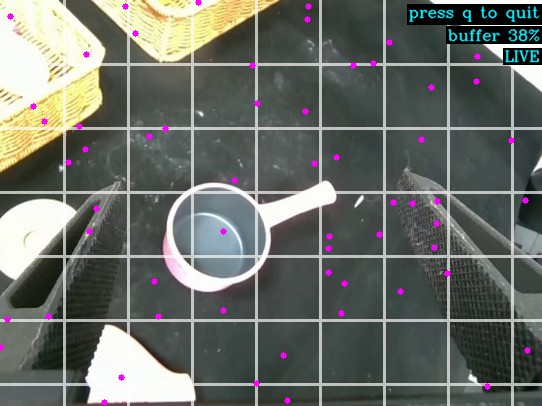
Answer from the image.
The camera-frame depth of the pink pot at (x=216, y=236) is 35 cm.
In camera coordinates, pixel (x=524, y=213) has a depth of 57 cm.
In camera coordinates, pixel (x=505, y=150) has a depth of 59 cm.
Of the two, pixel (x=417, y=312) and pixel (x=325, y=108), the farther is pixel (x=325, y=108).
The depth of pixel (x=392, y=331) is 38 cm.
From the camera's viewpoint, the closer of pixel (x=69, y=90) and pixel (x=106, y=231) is pixel (x=106, y=231).
